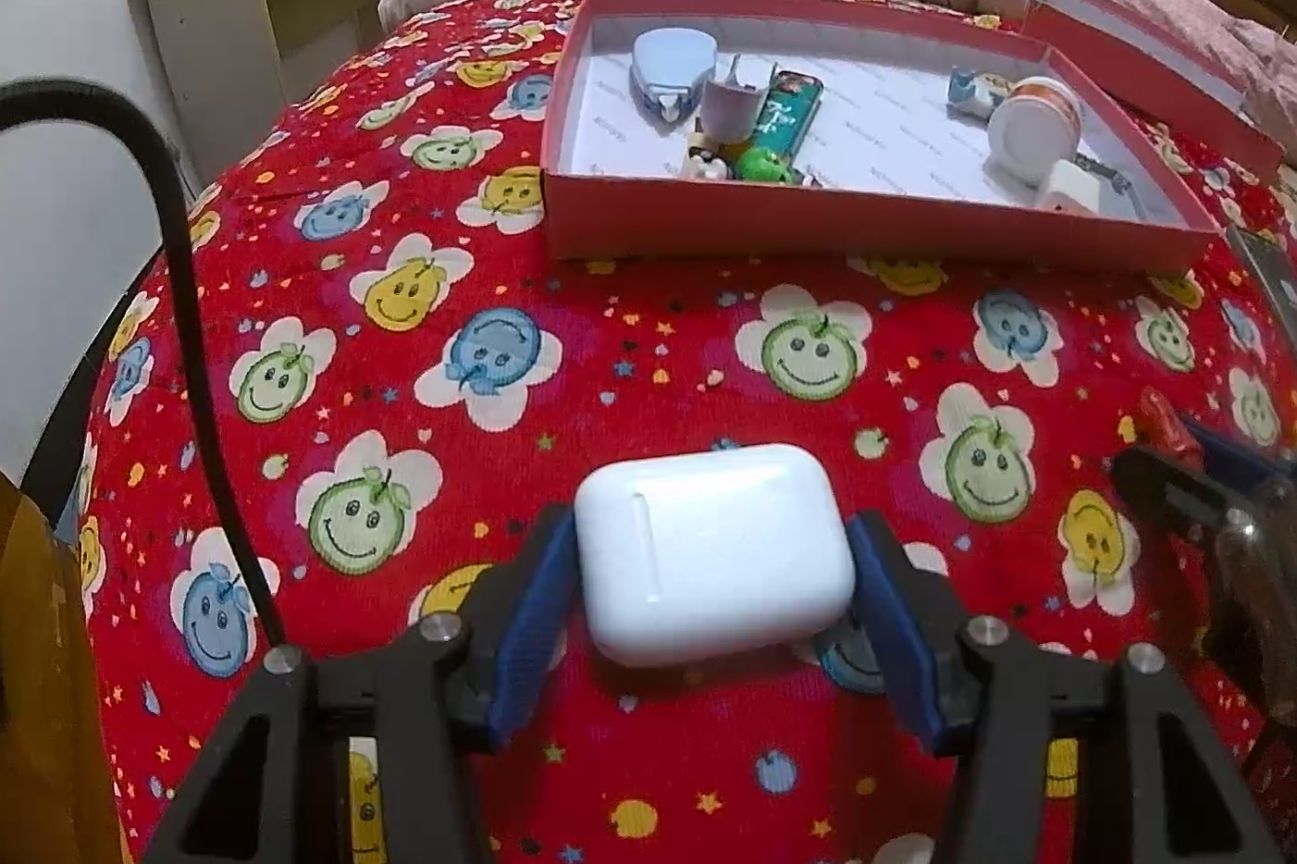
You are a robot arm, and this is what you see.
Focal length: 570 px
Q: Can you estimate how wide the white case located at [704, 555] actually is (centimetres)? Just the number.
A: 5.2
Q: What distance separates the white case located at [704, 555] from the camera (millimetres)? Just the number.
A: 102
